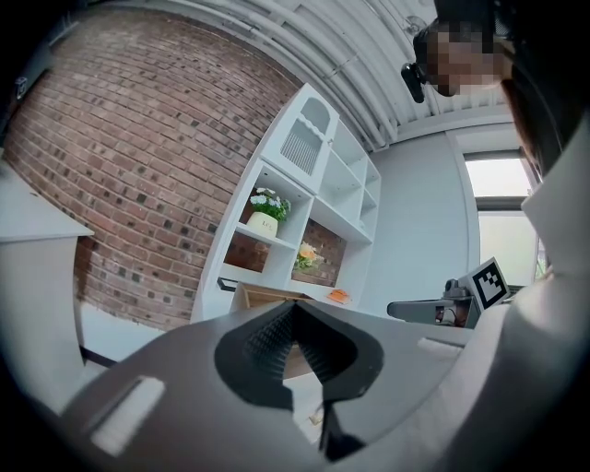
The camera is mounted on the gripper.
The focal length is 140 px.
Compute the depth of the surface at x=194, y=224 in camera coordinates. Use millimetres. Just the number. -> 598
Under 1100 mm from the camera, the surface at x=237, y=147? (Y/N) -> Y
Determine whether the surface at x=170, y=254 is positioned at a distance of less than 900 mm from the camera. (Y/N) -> Y
